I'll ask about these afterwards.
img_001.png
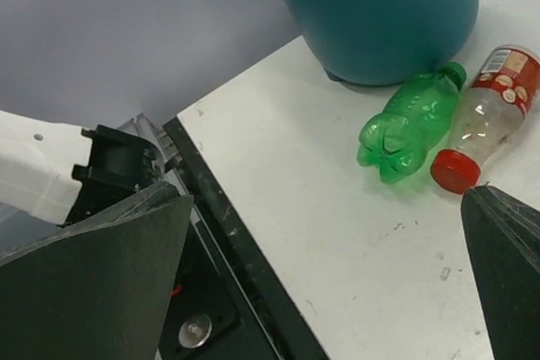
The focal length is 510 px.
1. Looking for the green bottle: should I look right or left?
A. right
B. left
A. right
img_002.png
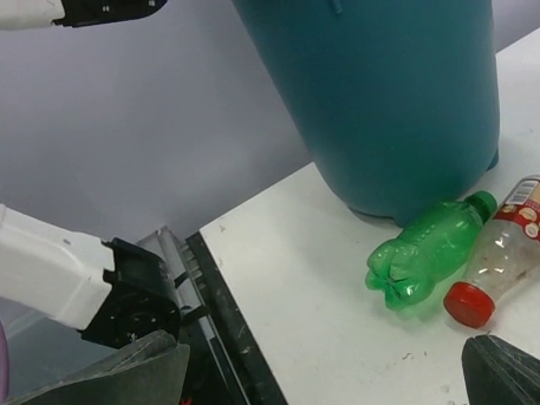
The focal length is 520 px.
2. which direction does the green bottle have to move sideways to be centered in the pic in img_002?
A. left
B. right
A. left
